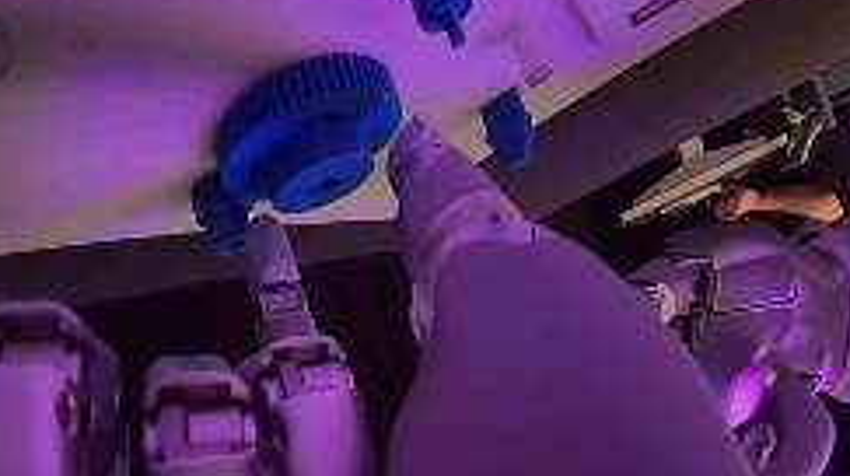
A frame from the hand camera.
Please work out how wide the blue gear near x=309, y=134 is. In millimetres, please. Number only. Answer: 56
